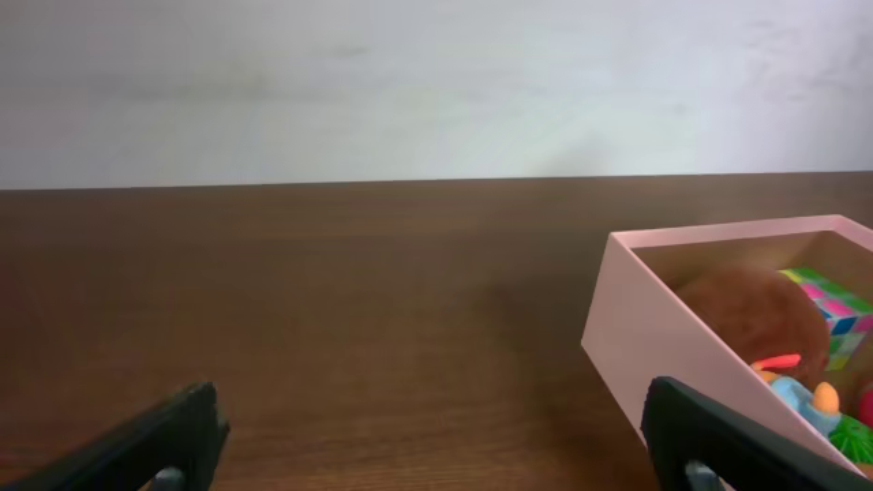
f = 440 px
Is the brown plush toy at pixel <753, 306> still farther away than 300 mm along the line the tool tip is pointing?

Nope

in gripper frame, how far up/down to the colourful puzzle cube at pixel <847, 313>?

You'd move 0.10 m down.

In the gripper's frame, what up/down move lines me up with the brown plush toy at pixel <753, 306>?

Move 0.09 m down.

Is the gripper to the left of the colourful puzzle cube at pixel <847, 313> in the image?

Yep

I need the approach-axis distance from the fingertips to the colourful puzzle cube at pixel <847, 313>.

The colourful puzzle cube at pixel <847, 313>: 0.18 m.

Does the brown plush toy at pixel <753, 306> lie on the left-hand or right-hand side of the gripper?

From what I can see, right.

